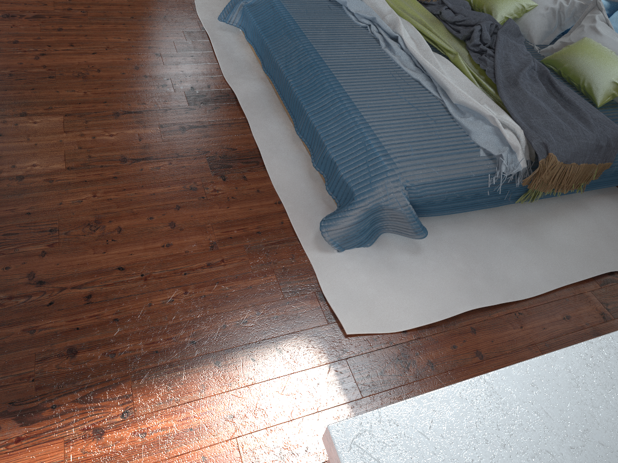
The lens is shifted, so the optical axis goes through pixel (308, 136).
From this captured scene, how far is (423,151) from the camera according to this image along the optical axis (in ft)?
7.31

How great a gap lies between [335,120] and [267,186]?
42cm

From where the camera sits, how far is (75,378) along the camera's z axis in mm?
1544

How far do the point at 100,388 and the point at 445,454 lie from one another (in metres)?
1.19

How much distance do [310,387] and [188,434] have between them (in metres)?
0.39

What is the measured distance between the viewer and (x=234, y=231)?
2.09 meters

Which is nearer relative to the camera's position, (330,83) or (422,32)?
(330,83)

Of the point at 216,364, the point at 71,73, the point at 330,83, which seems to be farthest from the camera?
the point at 71,73

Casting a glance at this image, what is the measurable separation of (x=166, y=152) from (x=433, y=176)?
3.87ft

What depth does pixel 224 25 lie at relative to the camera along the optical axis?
11.3ft

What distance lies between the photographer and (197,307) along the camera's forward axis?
70.7 inches

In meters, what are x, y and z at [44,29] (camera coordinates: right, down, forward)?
(-1.51, -0.61, 3.02)

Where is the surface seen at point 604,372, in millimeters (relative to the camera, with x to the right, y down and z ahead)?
(475, 381, 846)

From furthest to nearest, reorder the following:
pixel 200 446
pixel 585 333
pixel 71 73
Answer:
pixel 71 73 > pixel 585 333 > pixel 200 446

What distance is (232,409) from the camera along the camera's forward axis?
155cm

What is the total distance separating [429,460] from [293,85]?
6.75 feet

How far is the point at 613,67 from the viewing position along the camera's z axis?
2.81 meters

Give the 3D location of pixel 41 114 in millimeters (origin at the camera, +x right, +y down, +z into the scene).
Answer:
(-1235, -98, 2435)

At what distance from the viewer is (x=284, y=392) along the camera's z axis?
5.31 feet

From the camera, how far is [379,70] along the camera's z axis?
8.91 feet

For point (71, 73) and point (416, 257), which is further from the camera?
point (71, 73)

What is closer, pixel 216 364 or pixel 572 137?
pixel 216 364

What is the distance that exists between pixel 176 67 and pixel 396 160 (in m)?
1.45
